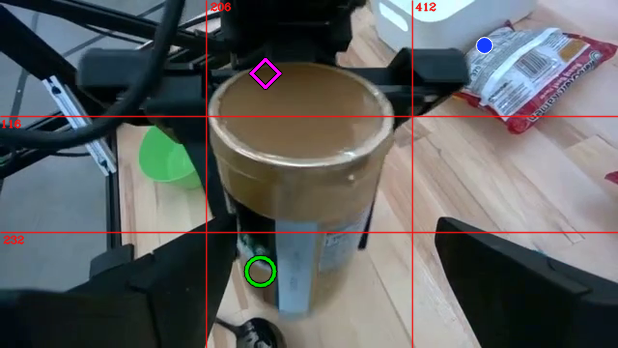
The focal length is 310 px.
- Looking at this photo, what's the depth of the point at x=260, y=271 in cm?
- 12.6 cm.
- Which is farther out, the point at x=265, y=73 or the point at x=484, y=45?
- The more distant is the point at x=484, y=45.
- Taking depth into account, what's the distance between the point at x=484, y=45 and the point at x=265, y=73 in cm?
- 34.0 cm
